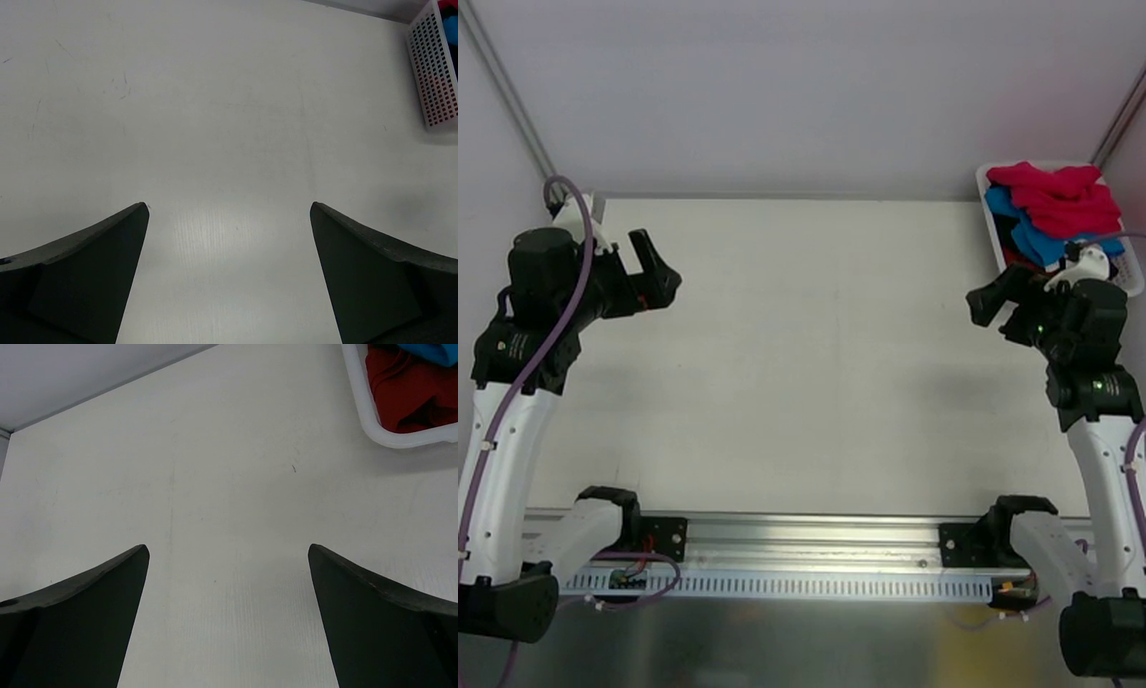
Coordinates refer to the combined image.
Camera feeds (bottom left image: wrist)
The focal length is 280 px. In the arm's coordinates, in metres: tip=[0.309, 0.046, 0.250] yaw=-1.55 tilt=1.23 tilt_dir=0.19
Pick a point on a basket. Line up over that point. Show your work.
Basket: pixel (358, 387)
Where the gripper would land: (311, 581)
Offset right in the image ≈ 0.084 m
Offset up in the image ≈ 0.181 m
Image right, in the arm's axes = (cos(yaw), sin(yaw)) = (cos(-1.55), sin(-1.55)) = (0.021, -1.000)
Image up, in the arm's axes = (-sin(yaw), cos(yaw)) = (1.000, 0.021)
Move = offset right × image right + offset up × image up = 0.084 × (0.021, -1.000) + 0.181 × (1.000, 0.021) = (0.183, -0.080) m
New position = tip + move = (0.309, 0.046) + (0.183, -0.080) = (0.492, -0.034) m
Distance to move = √(0.183² + (-0.080)²) = 0.200 m
Lined up before moving (within 0.02 m)? 0.200 ≥ 0.02, so no
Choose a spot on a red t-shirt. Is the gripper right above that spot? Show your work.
Red t-shirt: pixel (411, 394)
Where the gripper would land: (311, 581)
Offset right in the image ≈ 0.126 m
Offset up in the image ≈ 0.156 m
Image right, in the arm's axes = (cos(yaw), sin(yaw)) = (cos(-1.55), sin(-1.55)) = (0.021, -1.000)
Image up, in the arm's axes = (-sin(yaw), cos(yaw)) = (1.000, 0.021)
Move = offset right × image right + offset up × image up = 0.126 × (0.021, -1.000) + 0.156 × (1.000, 0.021) = (0.159, -0.123) m
New position = tip + move = (0.309, 0.046) + (0.159, -0.123) = (0.468, -0.077) m
Distance to move = √(0.159² + (-0.123)²) = 0.201 m
Lined up (within 0.02 m)? 0.201 ≥ 0.02, so no
